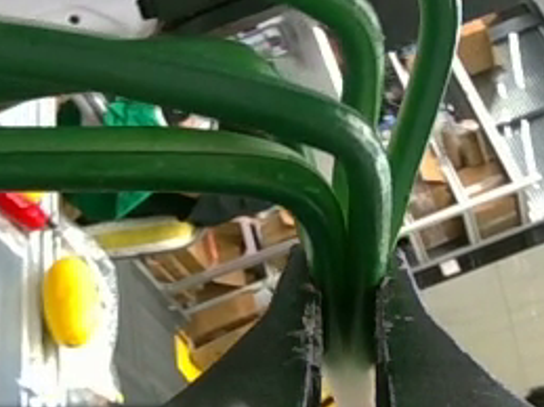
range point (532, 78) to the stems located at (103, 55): 505 cm
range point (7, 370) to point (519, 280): 412 cm
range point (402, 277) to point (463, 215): 455 cm
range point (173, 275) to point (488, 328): 184 cm
